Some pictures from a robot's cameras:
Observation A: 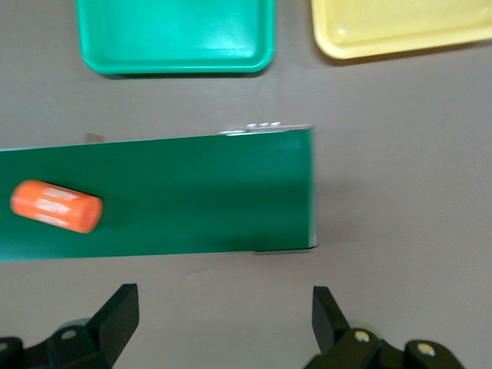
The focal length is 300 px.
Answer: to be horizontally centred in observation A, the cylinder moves right.
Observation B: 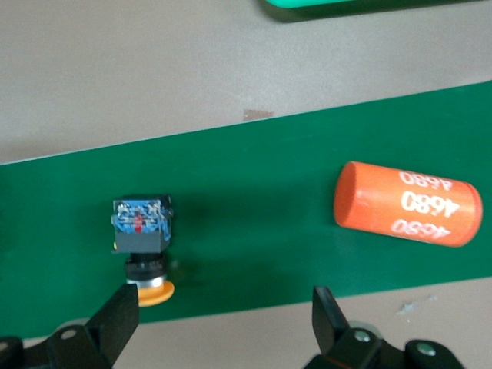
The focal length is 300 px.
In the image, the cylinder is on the right.
